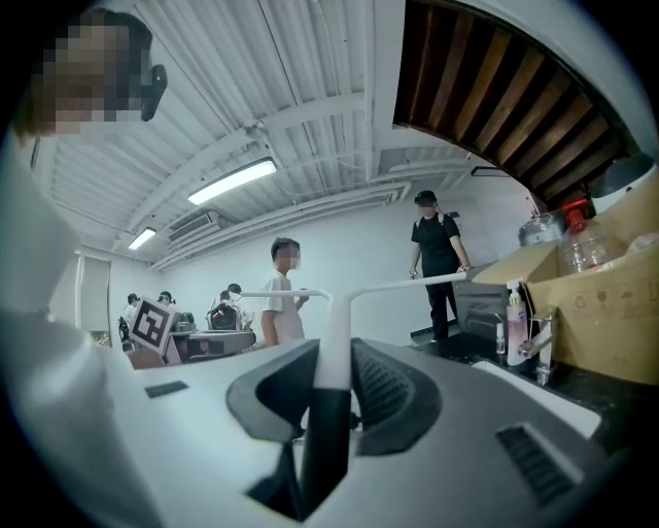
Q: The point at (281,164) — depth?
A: 1537 millimeters
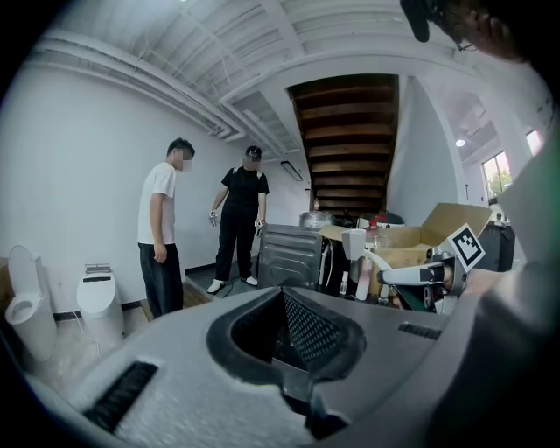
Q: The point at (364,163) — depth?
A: 1718 millimeters
